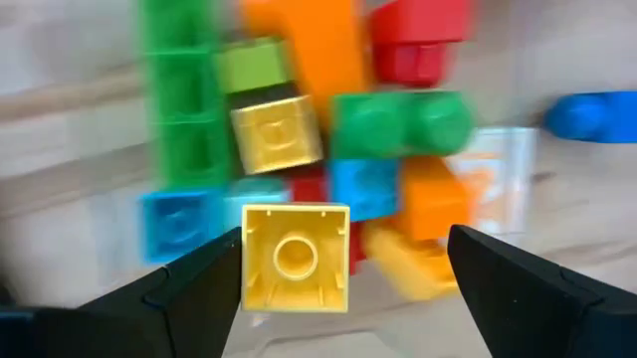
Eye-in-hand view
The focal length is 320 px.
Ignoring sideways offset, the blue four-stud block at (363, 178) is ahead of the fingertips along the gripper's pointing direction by 50 millimeters.
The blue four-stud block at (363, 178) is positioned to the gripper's right.
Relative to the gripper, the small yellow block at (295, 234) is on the left.
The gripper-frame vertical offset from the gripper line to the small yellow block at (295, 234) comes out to 4 millimeters up.
